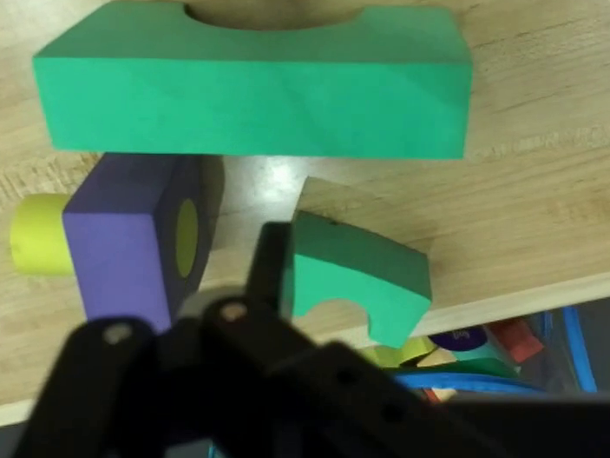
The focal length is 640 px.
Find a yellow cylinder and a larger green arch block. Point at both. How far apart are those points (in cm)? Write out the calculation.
Yellow cylinder: pixel (42, 234), depth ~ 28.3 cm
Larger green arch block: pixel (256, 107), depth ~ 22.6 cm
Difference in the image plane ~ 11.5 cm
Depth difference = 28.3 - 22.6 = 5.7 cm
Distance = sqrt(difference in the image plane**2 + depth difference**2) = sqrt(11.5**2 + 5.7**2) = 12.8 cm
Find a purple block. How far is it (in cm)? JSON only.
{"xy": [127, 247], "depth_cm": 25.8}
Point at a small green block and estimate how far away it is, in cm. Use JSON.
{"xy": [359, 268], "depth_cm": 32.5}
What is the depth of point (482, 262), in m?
0.36
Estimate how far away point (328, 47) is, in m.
0.23
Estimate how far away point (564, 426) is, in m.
0.09
